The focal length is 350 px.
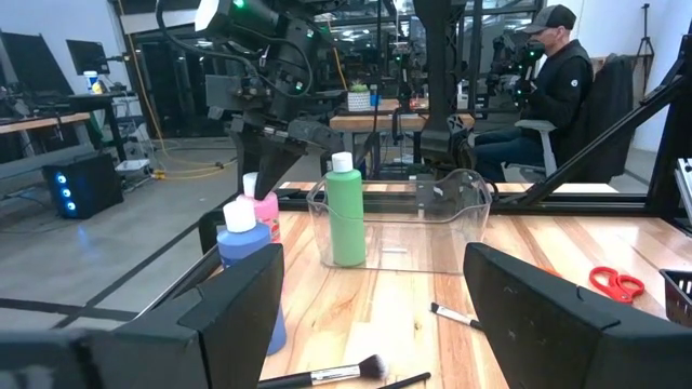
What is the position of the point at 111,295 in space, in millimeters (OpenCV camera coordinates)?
(-1290, 533, 1890)

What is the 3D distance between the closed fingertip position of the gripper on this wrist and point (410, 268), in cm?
40.1

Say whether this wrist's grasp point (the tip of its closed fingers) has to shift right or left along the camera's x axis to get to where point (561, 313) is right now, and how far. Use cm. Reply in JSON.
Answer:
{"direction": "right", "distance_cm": 3.1}

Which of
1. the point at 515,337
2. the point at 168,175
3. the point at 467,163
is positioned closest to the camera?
the point at 515,337

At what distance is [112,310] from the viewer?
1.764 meters

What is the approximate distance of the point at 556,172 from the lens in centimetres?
63.4

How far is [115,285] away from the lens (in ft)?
6.496

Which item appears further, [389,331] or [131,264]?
[131,264]

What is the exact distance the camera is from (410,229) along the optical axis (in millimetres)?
470

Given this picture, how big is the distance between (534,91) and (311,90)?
1.757 meters

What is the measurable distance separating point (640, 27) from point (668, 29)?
244 millimetres

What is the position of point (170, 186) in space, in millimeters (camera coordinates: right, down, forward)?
(-1869, -120, 3654)

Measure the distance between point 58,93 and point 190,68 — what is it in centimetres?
172.1

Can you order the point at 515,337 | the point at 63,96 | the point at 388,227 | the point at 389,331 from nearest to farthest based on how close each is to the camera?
the point at 515,337, the point at 389,331, the point at 388,227, the point at 63,96

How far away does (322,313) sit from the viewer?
0.425 metres

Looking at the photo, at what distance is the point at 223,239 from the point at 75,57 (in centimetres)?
405.1

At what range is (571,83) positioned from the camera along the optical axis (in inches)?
66.85

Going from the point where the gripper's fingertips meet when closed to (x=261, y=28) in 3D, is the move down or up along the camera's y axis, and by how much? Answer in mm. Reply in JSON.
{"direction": "up", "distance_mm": 192}

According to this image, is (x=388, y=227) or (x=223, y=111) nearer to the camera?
(x=223, y=111)

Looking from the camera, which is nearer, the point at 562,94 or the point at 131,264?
the point at 562,94

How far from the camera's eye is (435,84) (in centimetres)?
59.2

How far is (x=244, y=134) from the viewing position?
402 mm

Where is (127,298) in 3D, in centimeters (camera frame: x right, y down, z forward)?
(-118.2, 53.9, 185.1)

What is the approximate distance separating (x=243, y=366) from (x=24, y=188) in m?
4.060

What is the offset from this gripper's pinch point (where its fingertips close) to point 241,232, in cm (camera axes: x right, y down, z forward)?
(-10.9, 1.3, 21.6)

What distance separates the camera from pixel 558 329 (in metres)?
0.068
